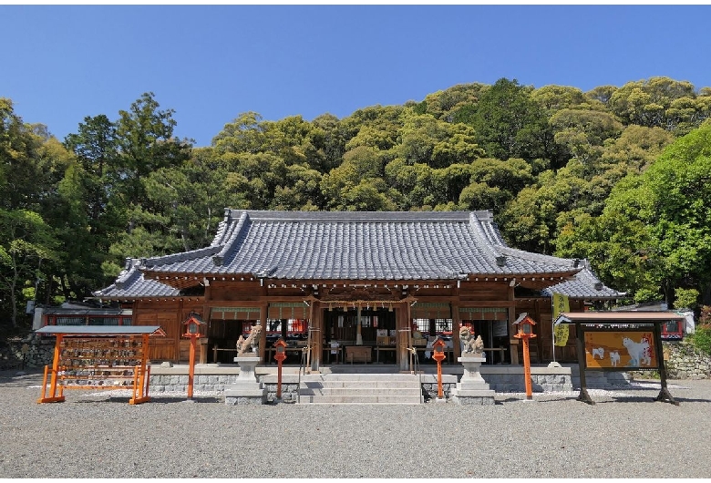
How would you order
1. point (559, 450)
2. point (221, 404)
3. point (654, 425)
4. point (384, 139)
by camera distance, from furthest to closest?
point (384, 139)
point (221, 404)
point (654, 425)
point (559, 450)

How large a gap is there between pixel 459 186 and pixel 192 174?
21.9m

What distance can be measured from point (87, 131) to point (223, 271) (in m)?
29.5

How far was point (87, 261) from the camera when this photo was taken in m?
27.4

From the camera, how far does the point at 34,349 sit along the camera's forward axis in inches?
894

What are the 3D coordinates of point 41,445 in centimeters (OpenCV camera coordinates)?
(-447, 290, 641)

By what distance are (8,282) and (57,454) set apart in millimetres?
24031

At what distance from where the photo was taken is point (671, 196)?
961 inches

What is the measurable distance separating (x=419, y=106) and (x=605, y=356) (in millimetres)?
51804

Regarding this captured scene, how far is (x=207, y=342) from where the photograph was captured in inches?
553

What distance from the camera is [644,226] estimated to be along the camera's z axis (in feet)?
79.6

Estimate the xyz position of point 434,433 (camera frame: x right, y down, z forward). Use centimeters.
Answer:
(131, 319, 750)

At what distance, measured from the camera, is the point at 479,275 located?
12.9 m

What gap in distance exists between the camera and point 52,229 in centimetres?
2547

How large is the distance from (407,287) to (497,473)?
26.9 feet

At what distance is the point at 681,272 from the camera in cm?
2378

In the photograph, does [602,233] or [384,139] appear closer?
[602,233]

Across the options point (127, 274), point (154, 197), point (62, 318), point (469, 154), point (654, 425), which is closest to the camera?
point (654, 425)

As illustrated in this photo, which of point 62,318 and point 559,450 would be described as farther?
point 62,318

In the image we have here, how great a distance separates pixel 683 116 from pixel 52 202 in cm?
5192

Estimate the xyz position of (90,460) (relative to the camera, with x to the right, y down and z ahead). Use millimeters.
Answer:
(-3302, 2734, 5617)

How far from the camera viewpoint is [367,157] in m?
42.6
